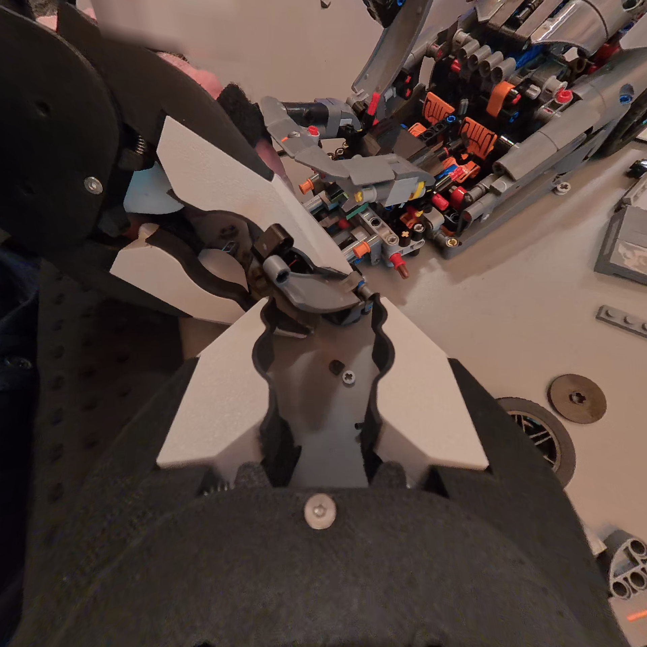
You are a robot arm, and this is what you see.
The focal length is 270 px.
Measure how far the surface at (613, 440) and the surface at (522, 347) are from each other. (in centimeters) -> Roughly 5.5 centimeters
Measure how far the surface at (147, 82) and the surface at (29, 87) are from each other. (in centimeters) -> Roughly 3.4 centimeters
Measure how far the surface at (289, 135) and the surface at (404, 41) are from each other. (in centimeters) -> Roughly 11.1 centimeters
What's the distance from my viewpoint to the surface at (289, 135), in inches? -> Roughly 4.6 inches
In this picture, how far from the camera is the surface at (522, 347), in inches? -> Roughly 5.9 inches
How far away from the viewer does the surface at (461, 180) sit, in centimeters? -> Roughly 15.8 centimeters
